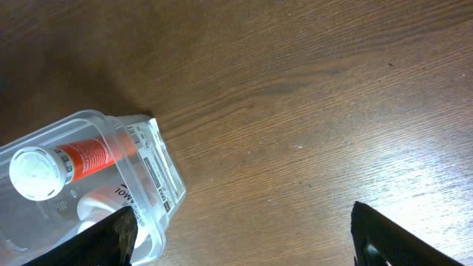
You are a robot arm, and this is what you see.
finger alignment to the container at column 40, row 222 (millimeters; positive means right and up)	[-269, -179]
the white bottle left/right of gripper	left
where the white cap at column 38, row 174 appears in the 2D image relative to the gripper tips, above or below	above
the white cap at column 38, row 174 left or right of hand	left
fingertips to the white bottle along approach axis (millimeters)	81
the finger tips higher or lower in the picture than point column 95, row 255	higher
